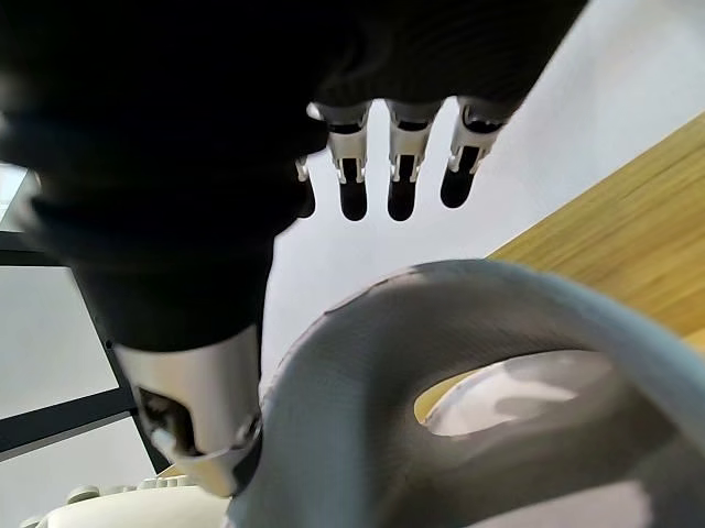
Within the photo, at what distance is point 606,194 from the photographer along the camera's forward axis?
0.156 metres

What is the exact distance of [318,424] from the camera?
0.097 meters

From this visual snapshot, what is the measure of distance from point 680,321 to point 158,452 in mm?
357

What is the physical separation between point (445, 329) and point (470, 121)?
0.216ft

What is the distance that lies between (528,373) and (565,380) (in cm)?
1.2

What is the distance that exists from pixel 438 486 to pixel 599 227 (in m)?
0.133

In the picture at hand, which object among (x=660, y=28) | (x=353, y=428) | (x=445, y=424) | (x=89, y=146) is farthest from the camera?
(x=660, y=28)

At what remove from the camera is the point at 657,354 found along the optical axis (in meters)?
0.094

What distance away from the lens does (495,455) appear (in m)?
0.124

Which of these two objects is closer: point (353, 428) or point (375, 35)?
point (375, 35)

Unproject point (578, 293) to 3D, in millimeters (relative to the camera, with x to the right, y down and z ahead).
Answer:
(68, 3, 95)

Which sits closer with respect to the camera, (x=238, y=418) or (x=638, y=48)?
(x=238, y=418)

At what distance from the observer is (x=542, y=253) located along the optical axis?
16.5 centimetres

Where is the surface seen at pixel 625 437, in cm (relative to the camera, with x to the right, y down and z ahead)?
(9.0, 4.9, 10.6)

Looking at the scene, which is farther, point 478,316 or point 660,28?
point 660,28

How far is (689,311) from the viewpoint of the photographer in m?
0.138

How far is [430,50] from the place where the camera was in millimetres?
61

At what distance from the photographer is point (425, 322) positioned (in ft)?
0.344

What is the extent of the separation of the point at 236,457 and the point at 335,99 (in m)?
0.082

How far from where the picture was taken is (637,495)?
9.9 cm

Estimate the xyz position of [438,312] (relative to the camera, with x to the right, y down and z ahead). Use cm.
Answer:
(3.0, 1.0, 10.1)

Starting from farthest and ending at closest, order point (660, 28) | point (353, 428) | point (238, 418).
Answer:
point (660, 28) > point (353, 428) > point (238, 418)

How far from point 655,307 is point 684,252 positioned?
2.6cm
